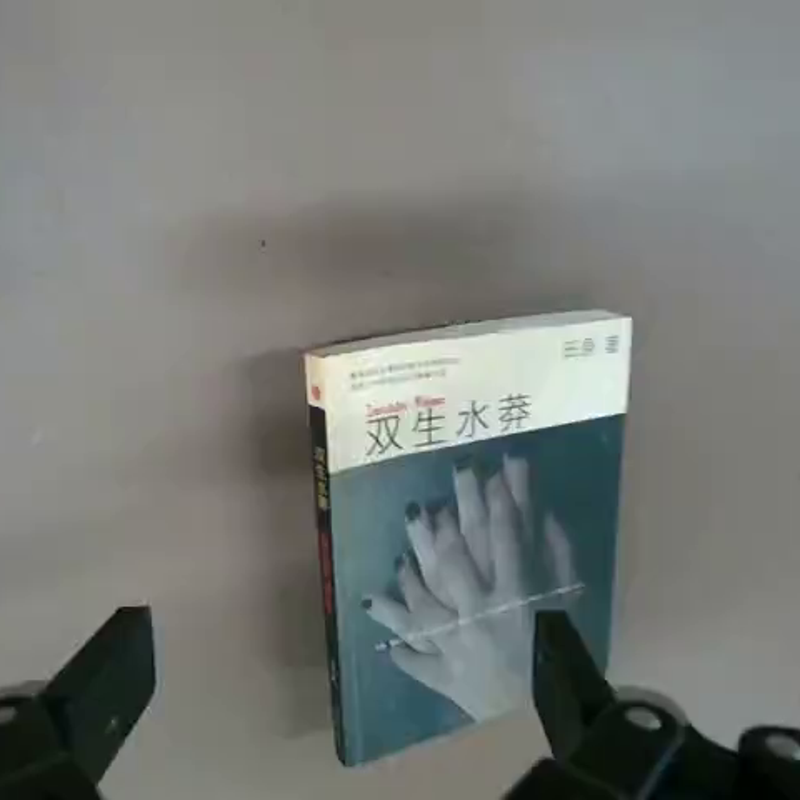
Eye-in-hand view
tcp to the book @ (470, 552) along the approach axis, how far 160 mm
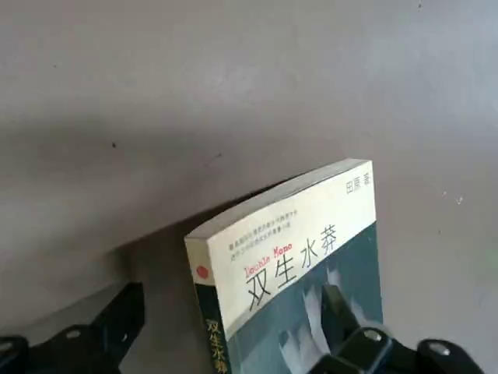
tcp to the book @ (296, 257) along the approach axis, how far 19 mm
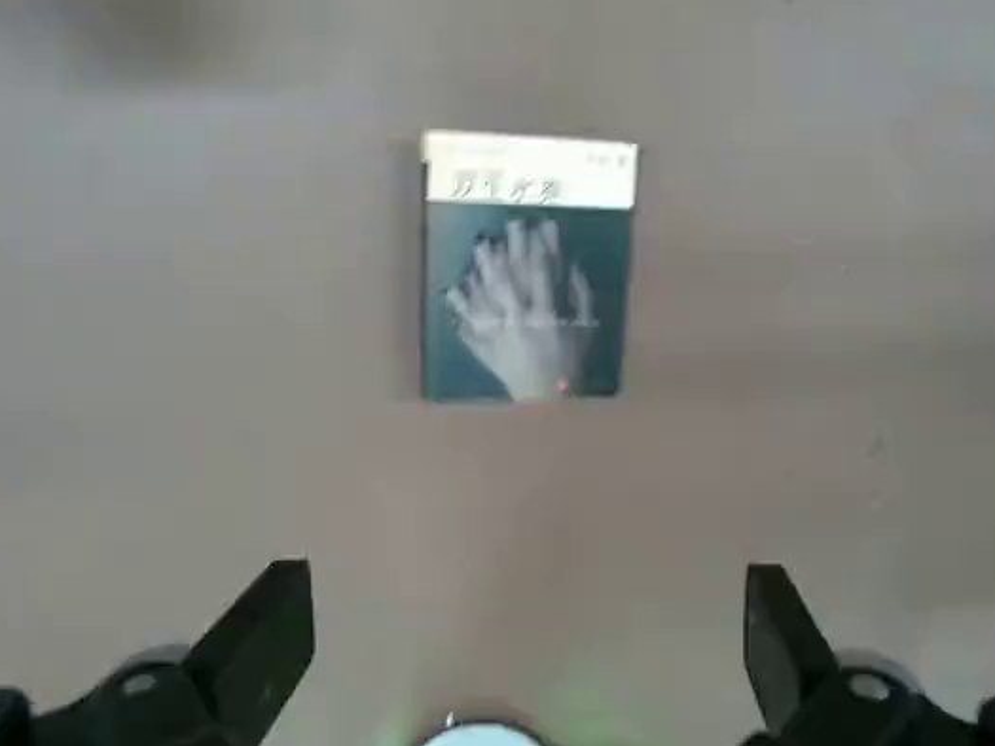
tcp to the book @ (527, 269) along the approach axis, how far 438 mm
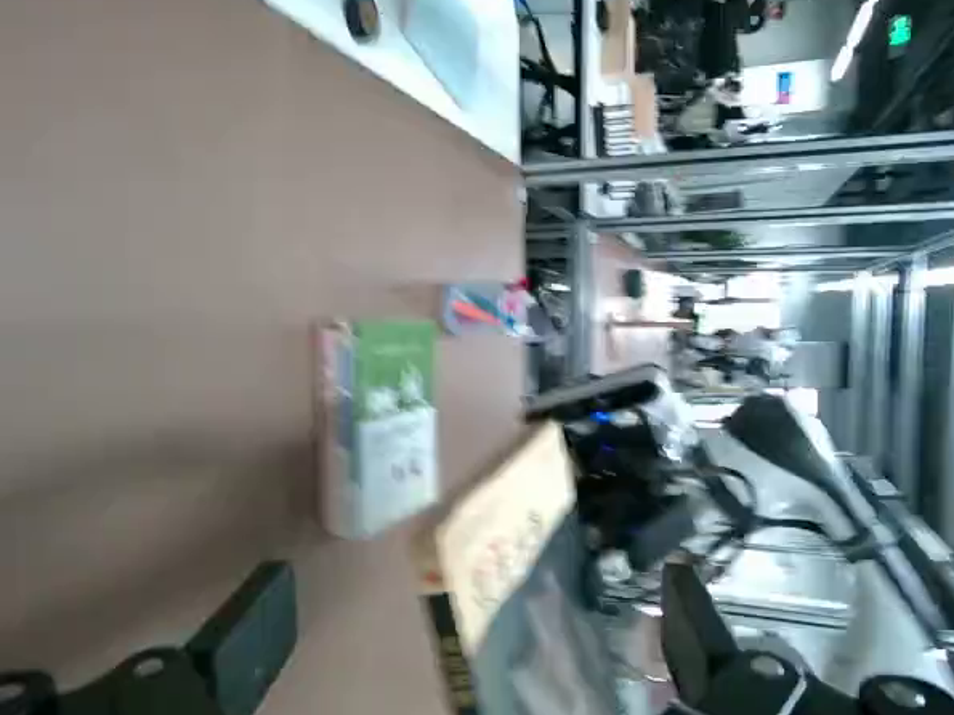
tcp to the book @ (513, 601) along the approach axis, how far 136 mm
